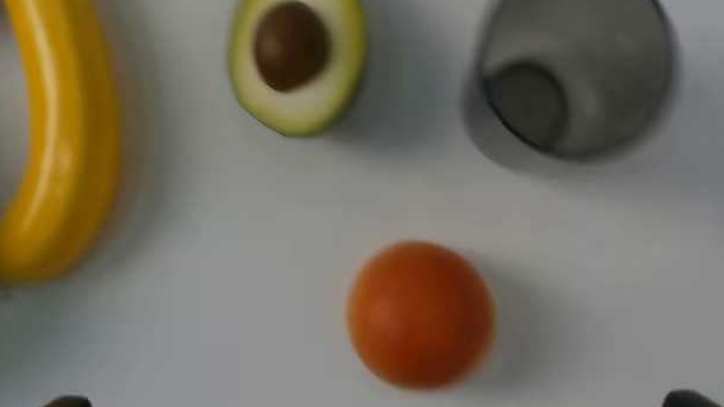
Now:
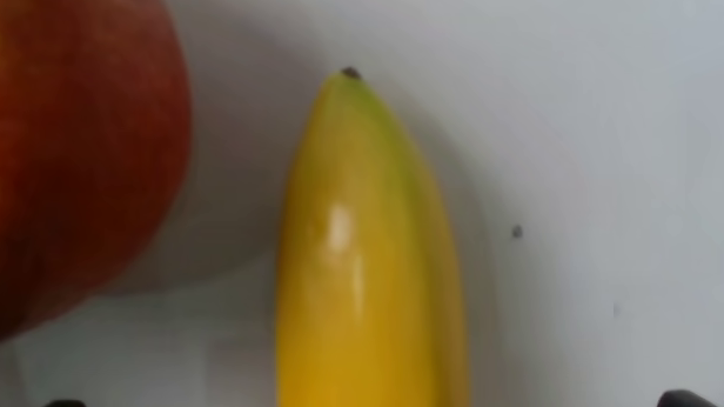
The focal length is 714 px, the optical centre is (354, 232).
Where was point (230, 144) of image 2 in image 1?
out of view
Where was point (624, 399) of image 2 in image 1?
[203, 10]
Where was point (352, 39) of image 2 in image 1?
out of view
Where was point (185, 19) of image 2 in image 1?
out of view
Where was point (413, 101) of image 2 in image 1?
out of view
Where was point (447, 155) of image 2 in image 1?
out of view
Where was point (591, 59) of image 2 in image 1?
out of view
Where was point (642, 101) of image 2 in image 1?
out of view
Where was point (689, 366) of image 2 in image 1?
out of view
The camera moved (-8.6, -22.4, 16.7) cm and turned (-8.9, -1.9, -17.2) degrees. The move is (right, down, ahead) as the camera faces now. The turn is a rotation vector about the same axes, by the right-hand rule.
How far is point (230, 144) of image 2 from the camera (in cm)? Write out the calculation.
In image 1: out of view, so can't triangulate
Depth by eye ≈ 16.1 cm
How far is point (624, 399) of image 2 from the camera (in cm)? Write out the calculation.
In image 1: (203, 10)
Lens distortion: small
With the camera's turn undone = (203, 10) rotated by (8.9, 1.9, 17.2) degrees = (312, -150)
Parallax in y = -150 − 399 = -549 px
Pixels from centre = -150 − 232 = -382 px
Depth = (focal length × move down − pixels from centre × move ahead) ÷ parallax = (714 × (-22.4) − (-382) × 16.7) ÷ (-549) = (-15993.6 − (-6379.4)) ÷ (-549) = -9614.2 ÷ (-549) = 17.5 cm
